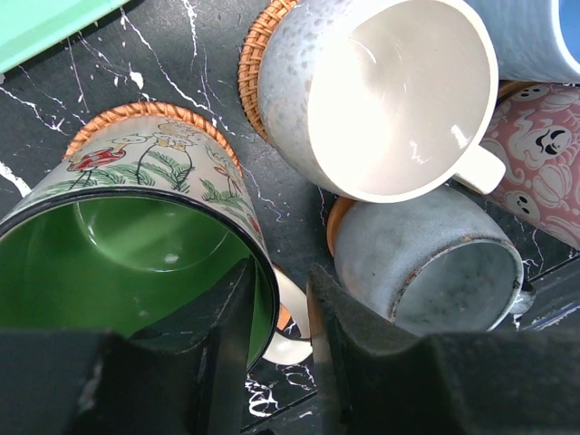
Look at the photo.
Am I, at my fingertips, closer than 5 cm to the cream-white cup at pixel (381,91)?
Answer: nope
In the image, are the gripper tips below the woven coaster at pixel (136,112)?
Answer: yep
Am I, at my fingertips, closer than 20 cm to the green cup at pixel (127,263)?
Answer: yep
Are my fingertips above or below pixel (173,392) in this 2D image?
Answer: above
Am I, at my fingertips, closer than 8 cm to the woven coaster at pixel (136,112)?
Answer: nope
